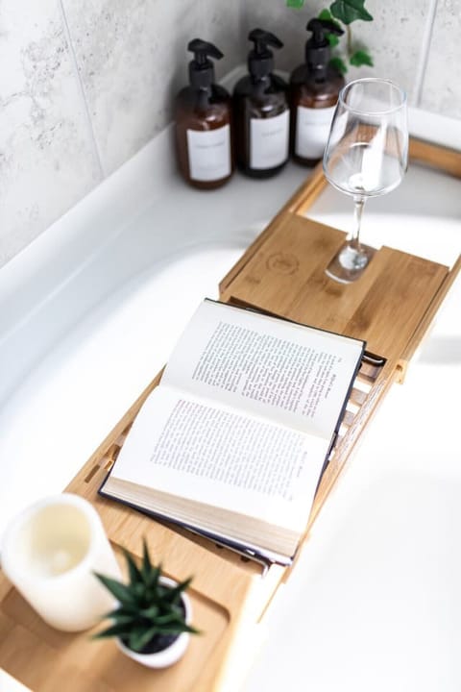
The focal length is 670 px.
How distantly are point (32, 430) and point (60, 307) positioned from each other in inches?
8.2

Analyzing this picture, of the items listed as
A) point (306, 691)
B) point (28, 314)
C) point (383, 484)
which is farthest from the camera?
point (28, 314)

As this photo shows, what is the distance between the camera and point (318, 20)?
3.11ft

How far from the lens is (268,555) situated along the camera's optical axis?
0.62 meters

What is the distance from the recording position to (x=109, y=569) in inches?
21.8

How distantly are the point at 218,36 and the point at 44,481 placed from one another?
2.47 ft

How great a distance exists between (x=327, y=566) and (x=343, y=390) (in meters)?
0.19

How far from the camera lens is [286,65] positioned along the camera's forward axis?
45.3 inches

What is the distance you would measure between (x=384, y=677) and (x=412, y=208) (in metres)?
0.67

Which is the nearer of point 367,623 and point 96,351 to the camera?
point 367,623

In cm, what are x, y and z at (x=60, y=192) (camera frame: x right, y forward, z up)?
(-24, 92, 21)

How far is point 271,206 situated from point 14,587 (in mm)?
690

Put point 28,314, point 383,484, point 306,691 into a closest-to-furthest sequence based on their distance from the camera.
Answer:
point 306,691 → point 383,484 → point 28,314

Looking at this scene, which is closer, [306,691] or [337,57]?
[306,691]

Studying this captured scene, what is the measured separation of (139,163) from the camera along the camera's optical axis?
3.41 feet

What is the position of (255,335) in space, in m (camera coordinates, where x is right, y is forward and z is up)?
(0.03, 0.79, 0.01)

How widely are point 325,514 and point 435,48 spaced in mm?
698

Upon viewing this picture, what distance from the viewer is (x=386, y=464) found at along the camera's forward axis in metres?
0.79

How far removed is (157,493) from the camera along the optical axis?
0.66m

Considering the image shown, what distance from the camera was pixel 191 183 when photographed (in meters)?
1.09

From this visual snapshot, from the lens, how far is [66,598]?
1.72 feet

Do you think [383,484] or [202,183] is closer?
[383,484]

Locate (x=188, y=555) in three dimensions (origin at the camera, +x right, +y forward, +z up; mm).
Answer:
(-40, 633, -198)
